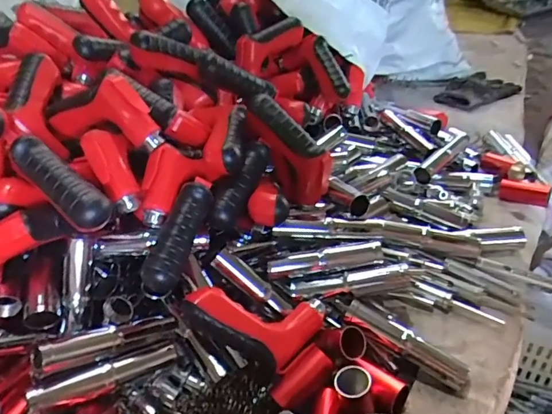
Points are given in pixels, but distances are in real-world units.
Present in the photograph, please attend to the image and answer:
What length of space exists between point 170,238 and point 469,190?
0.442 metres

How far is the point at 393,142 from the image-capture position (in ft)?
2.421

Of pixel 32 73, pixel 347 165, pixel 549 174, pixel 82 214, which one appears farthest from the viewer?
pixel 549 174

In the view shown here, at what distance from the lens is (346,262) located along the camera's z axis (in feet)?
1.580

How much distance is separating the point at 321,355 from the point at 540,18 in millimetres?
1127

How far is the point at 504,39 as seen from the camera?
1082 mm

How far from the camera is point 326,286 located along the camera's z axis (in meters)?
0.474

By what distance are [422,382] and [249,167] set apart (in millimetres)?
273

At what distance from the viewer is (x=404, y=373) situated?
0.442 meters

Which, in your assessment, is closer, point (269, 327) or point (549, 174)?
point (269, 327)

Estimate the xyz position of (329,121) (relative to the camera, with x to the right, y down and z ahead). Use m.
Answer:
(0.082, -0.133, 0.696)

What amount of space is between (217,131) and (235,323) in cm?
23.1

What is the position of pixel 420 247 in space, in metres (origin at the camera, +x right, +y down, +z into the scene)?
(0.170, 0.048, 0.528)

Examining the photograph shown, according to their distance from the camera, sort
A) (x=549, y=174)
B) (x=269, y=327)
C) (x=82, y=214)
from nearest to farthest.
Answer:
(x=82, y=214) < (x=269, y=327) < (x=549, y=174)

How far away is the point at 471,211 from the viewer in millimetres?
599

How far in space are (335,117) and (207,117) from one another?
237 millimetres

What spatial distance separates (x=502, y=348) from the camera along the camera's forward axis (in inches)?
18.08

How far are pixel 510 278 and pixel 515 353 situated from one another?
3.55 inches

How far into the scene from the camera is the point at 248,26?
707 mm

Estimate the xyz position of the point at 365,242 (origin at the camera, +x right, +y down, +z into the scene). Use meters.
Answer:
(0.099, 0.039, 0.500)

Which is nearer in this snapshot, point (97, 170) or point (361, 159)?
point (97, 170)

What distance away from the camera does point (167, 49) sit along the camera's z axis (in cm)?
54.0
